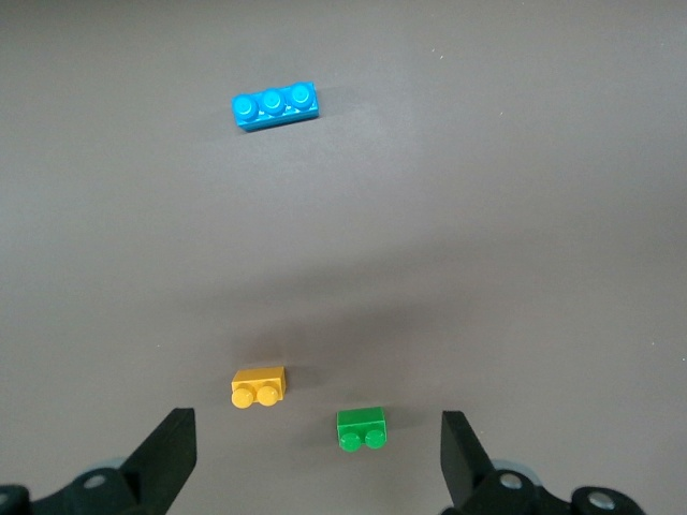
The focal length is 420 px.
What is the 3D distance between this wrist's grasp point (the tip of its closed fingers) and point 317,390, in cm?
42.3

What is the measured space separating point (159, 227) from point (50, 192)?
0.452 ft

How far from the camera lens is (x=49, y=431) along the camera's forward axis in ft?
1.863

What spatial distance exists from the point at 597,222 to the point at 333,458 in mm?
485

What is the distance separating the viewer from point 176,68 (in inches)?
19.39

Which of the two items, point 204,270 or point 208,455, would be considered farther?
point 208,455

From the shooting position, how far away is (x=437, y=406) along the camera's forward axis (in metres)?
0.582

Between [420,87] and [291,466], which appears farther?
[291,466]

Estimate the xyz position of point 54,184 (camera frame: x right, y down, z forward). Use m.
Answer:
(-0.362, -0.097, 0.510)

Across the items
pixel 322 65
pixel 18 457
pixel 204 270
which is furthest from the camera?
pixel 18 457

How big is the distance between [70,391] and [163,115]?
1.275ft

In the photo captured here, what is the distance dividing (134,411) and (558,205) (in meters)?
0.633

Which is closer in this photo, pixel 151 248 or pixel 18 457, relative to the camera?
pixel 151 248

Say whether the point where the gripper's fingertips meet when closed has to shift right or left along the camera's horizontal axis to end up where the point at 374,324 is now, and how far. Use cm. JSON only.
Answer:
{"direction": "right", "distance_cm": 4.7}

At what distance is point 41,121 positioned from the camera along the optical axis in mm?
497

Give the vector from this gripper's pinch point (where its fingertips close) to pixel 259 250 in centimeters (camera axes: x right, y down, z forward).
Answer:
(-10.2, -7.7, 37.0)

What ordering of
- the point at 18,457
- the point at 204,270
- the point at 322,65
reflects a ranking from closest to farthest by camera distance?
the point at 322,65, the point at 204,270, the point at 18,457

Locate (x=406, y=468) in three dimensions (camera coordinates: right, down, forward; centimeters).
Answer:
(8.6, 29.8, 59.8)

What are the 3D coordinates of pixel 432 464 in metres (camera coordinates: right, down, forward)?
(0.123, 0.292, 0.598)

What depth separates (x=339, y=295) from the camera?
1.800ft

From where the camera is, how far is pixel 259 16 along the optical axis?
486 mm

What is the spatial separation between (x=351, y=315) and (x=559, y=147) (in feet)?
1.129

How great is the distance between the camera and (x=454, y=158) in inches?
20.61

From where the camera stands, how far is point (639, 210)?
1.786 ft

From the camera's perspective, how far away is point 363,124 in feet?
1.680

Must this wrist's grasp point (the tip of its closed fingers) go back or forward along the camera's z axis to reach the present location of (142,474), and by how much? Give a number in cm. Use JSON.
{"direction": "back", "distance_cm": 5.0}

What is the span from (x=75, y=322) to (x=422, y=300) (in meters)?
0.458
